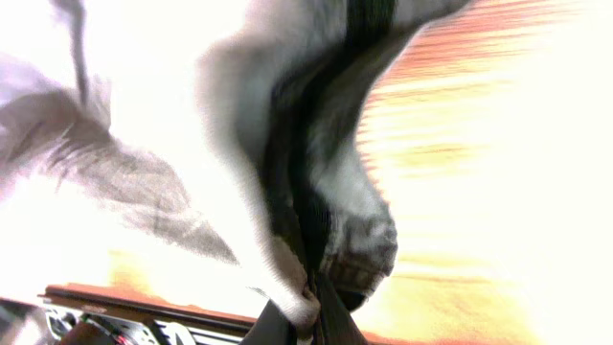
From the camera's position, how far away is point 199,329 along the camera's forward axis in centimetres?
32.7

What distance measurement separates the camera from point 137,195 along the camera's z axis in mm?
277

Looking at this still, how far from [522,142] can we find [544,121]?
1.3cm

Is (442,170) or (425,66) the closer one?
(425,66)

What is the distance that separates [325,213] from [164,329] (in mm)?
275

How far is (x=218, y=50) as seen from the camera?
184 mm

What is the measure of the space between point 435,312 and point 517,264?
0.075 m

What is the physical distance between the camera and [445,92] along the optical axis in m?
0.158

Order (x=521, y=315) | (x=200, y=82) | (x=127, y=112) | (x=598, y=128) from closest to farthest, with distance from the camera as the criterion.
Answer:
(x=598, y=128) → (x=200, y=82) → (x=521, y=315) → (x=127, y=112)

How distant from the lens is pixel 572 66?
0.136 m

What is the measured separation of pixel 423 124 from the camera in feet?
0.555

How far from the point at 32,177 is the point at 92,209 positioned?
0.078 m

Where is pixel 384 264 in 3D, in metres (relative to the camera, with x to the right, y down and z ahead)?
(0.057, 0.066, 0.220)

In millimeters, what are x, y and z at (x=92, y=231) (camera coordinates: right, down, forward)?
(-238, 67, 347)

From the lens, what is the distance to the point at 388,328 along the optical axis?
264mm

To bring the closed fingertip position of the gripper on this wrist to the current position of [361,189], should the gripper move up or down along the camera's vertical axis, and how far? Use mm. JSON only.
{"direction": "up", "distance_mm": 24}

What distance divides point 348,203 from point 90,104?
224 mm

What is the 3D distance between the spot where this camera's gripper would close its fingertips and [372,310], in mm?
192

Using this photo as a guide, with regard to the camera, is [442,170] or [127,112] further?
[127,112]

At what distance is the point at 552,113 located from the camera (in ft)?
0.482

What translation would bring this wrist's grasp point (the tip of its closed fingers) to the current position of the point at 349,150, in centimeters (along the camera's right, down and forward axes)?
(2.8, -4.7, 9.4)

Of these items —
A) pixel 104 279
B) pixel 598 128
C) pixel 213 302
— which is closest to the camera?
pixel 598 128

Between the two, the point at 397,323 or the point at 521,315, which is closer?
the point at 521,315

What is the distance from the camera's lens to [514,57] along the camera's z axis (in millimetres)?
141

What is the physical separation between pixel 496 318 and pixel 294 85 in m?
0.215

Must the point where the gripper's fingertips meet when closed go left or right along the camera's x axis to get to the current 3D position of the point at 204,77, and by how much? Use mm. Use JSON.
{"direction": "left", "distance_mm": 61}

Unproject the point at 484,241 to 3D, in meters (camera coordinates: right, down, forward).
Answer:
(0.113, 0.044, 0.193)
